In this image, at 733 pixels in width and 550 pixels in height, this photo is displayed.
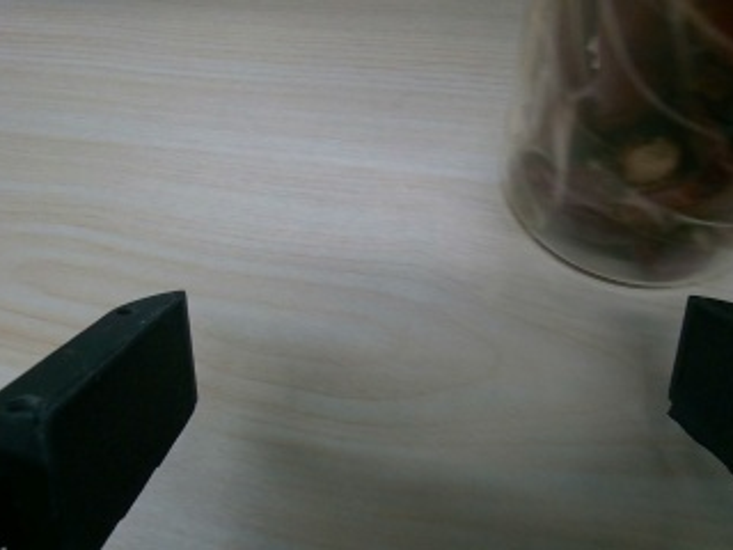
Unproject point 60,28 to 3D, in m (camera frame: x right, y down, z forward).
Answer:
(-0.107, -0.087, 0.178)

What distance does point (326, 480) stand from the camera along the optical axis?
10.5 cm

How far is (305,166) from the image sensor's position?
5.52 inches

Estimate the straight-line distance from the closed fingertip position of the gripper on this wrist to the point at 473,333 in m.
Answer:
0.014

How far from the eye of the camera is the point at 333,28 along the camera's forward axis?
0.533 ft

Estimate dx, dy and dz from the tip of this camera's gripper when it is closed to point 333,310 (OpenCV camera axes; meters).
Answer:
(-0.021, 0.002, 0.009)

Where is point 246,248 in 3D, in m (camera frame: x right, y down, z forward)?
(-0.031, -0.007, 0.131)

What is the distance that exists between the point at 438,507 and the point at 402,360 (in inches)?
1.23

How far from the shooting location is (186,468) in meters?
0.109

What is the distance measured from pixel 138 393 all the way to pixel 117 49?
0.145 m

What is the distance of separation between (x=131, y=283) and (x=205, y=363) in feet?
0.103

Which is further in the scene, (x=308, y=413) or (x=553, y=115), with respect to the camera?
(x=308, y=413)

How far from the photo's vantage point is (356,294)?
0.122m

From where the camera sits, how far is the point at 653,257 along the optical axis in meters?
0.103

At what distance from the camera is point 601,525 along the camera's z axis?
9.5 cm

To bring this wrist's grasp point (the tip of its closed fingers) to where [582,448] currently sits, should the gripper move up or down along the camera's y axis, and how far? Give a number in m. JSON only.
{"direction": "down", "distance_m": 0.029}

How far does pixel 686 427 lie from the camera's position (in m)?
0.089

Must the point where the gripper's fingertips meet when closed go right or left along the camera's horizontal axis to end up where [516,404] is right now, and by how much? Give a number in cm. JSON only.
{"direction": "right", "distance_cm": 1.9}

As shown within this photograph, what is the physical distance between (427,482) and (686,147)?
0.078 m

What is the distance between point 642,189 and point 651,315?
0.038 meters

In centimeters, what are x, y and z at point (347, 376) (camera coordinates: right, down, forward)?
(-0.4, 2.3, 11.4)

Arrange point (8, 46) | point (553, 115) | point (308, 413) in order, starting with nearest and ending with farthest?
1. point (553, 115)
2. point (308, 413)
3. point (8, 46)

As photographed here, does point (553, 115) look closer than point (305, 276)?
Yes

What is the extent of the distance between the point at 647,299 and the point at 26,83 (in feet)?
0.651

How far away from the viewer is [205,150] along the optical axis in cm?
14.7

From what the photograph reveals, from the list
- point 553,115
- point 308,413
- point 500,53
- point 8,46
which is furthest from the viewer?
point 8,46
